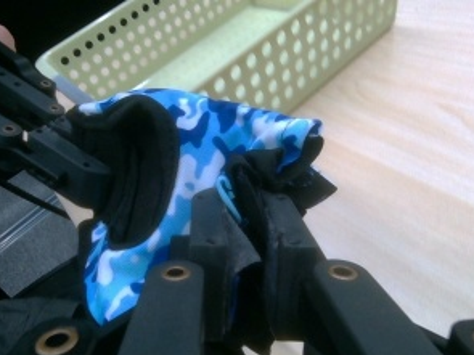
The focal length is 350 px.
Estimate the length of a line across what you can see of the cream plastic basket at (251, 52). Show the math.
True size: about 29.2 cm
Edges: (44, 56), (355, 56)
Size in the image = 355 - 44 = 311 px
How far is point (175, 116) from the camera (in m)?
0.10
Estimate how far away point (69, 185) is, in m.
0.15
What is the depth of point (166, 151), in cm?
10.0
